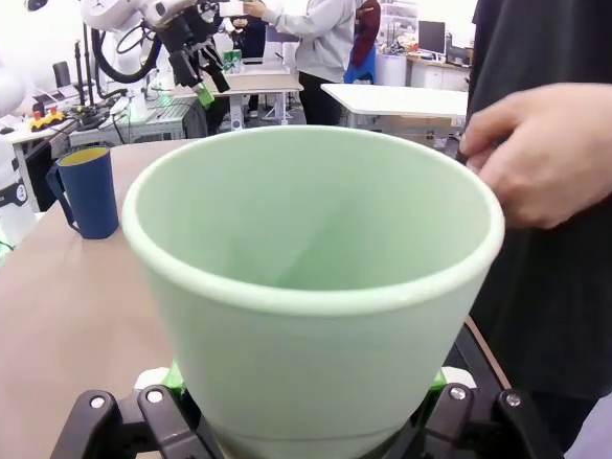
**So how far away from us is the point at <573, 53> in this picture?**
It's roughly 219 millimetres from the lens.

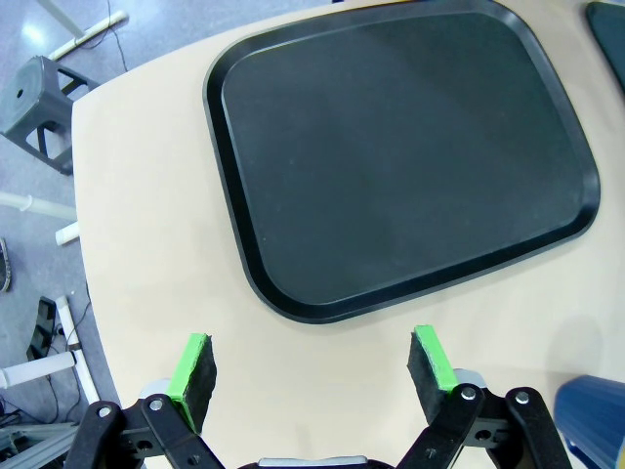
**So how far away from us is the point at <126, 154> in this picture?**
It's roughly 303 millimetres from the lens.

